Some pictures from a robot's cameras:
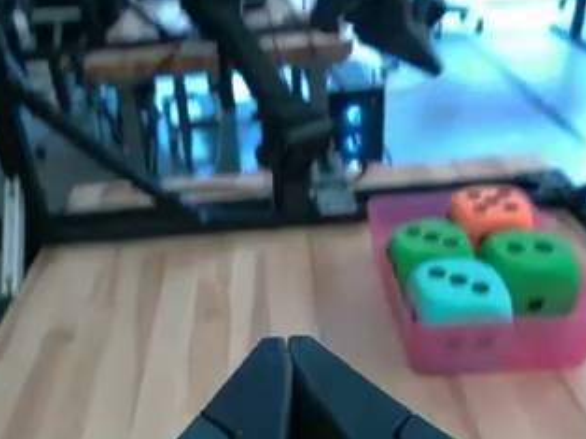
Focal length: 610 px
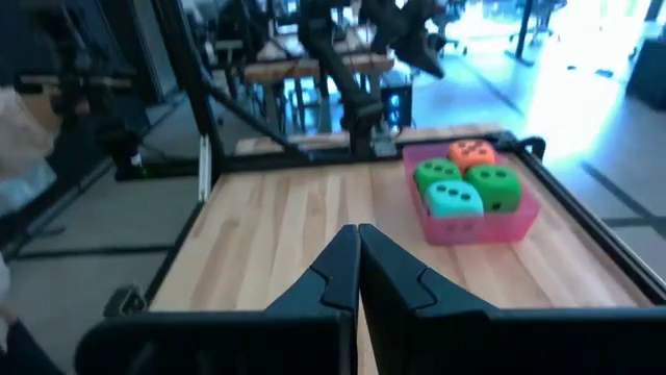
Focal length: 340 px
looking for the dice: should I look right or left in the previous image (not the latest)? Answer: Right.
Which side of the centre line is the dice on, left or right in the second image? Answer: Right.
